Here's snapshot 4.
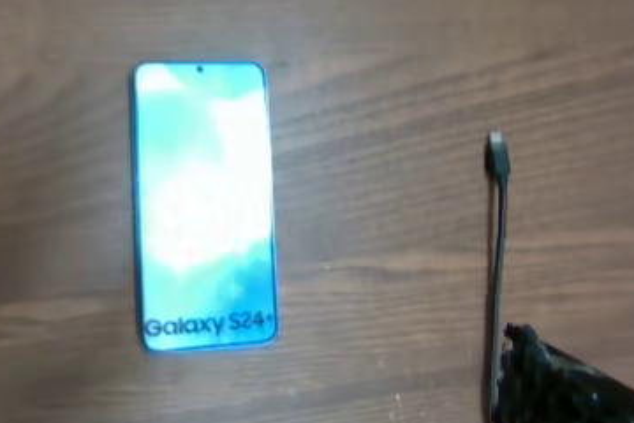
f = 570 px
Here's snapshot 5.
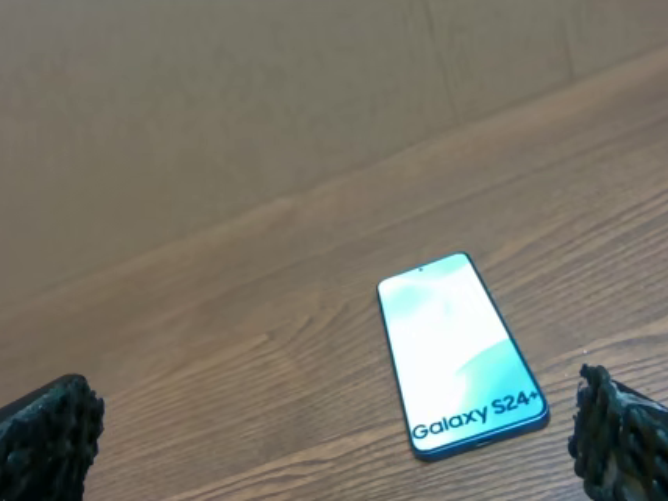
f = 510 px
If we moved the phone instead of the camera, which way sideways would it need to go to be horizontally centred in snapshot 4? right
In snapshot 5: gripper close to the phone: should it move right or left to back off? left
